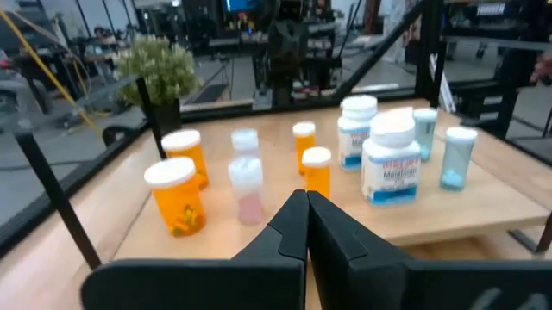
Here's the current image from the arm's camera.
The orange medicine bottle at (169, 176) is roughly 3.9 cm across.
Between the white bottle at (359, 106) and the orange medicine bottle at (169, 176), the one more in the foreground is the orange medicine bottle.
The real-world length of the orange medicine bottle at (169, 176) comes to approximately 7.6 cm.
